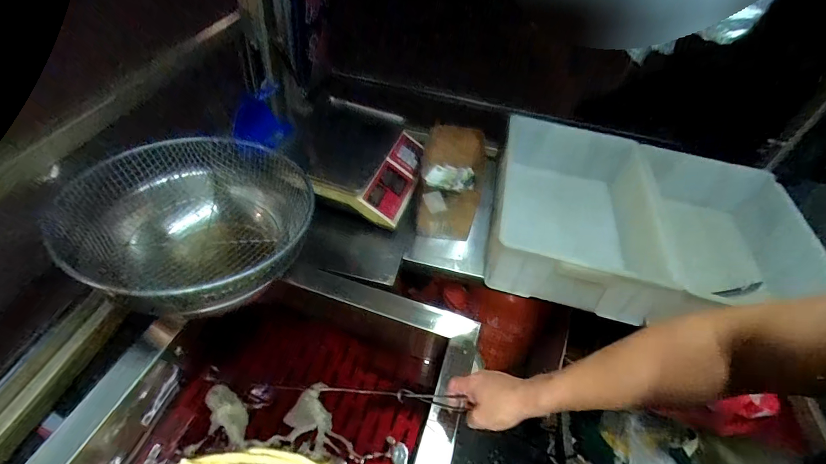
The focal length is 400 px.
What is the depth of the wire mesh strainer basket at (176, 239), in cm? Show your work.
Endpoints: (40, 227), (309, 227)
True size ≈ 46.9 cm
Size in the image = 309 - 40 = 269 px
Depth = focal length · true size / size in the image = 400 · 46.9 / 269 = 69.7 cm
